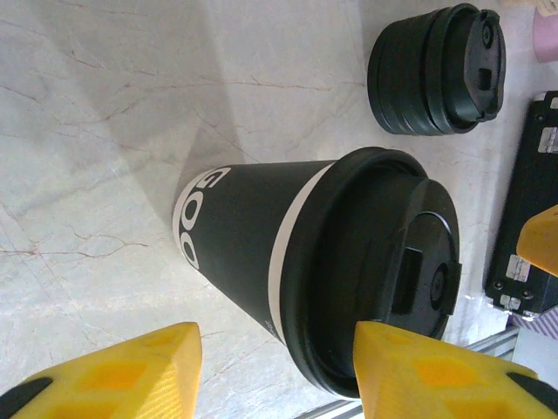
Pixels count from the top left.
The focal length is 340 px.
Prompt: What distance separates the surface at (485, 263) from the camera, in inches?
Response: 19 in

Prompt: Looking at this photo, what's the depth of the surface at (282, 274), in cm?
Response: 11 cm

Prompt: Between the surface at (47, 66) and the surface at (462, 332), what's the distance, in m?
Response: 0.54 m

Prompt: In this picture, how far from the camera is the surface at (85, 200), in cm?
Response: 16 cm

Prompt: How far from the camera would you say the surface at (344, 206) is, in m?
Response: 0.11 m

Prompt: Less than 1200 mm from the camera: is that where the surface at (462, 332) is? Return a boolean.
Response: True

